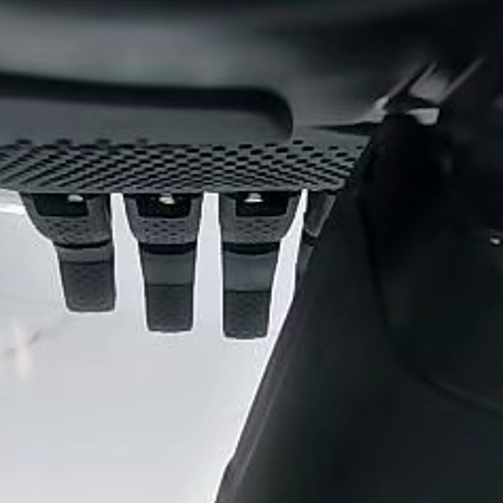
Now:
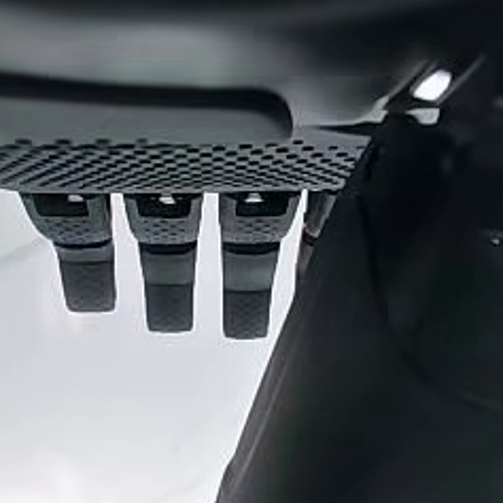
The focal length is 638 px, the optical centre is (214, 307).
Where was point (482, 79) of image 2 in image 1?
on the gripper
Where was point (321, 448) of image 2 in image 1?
on the gripper
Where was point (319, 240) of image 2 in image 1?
on the gripper
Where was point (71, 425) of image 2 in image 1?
out of view
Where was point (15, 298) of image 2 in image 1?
out of view
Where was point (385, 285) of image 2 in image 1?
on the gripper
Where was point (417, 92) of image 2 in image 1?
on the gripper
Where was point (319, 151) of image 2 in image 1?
on the gripper
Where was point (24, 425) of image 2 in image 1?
out of view
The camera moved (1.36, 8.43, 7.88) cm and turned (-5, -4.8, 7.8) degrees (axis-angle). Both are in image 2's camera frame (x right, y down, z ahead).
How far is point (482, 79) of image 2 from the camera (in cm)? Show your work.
In image 1: it moves with the camera, so can't triangulate
Depth: about 5.7 cm
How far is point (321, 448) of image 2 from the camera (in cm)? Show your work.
In image 1: it moves with the camera, so can't triangulate
Depth: about 6.7 cm
